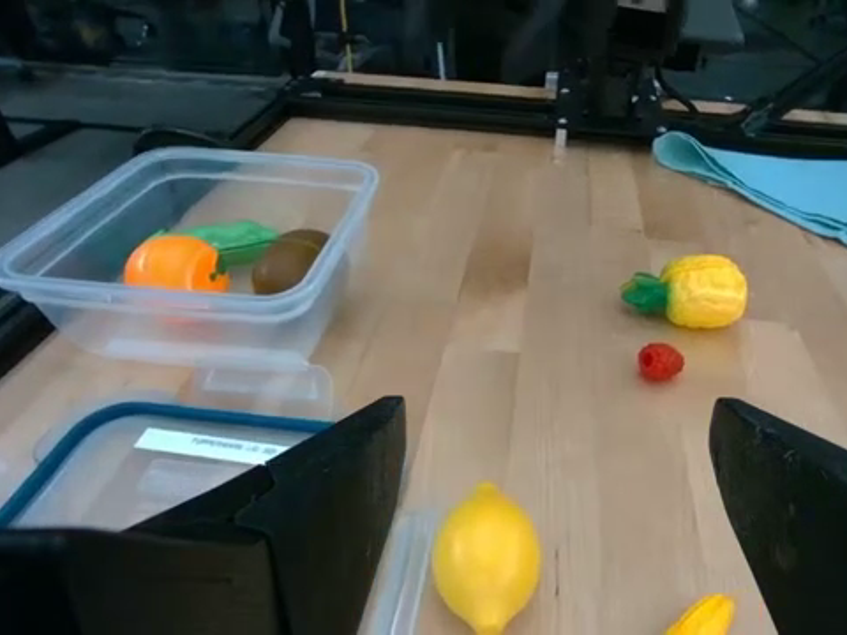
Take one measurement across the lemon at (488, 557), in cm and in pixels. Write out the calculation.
Actual span ≈ 4.3 cm
Opposite edges: (446, 603), (527, 516)
Apparent span = sqrt((527 - 446)^2 + (603 - 516)^2) = 119 px
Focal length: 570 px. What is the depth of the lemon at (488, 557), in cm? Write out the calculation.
Depth = focal length * actual span / apparent span = 570 * 4.3 / 119 = 20.6 cm
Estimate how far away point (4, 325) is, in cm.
32.3
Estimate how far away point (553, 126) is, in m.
0.622
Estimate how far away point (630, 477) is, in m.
0.284
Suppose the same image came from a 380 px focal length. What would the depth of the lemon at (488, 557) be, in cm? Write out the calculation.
Depth = focal length * actual span / apparent span = 380 * 4.3 / 119 = 13.7 cm
